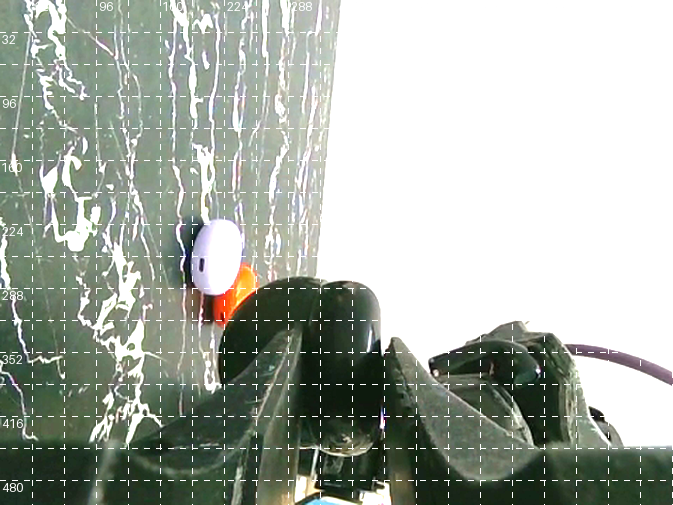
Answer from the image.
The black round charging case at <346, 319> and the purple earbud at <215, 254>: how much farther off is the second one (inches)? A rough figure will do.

8

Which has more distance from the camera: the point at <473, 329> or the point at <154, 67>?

point at <473, 329>

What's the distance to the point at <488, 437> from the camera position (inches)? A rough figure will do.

3

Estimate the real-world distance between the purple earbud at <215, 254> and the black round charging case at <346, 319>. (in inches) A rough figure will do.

9

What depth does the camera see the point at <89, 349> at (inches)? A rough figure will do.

10

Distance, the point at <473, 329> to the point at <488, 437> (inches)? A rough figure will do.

31

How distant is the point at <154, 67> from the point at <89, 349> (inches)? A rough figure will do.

5

